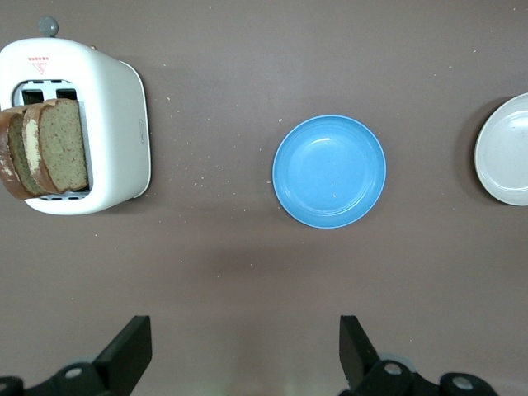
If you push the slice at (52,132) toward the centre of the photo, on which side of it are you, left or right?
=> left
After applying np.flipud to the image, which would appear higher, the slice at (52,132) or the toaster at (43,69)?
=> the slice
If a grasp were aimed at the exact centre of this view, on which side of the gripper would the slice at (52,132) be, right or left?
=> left
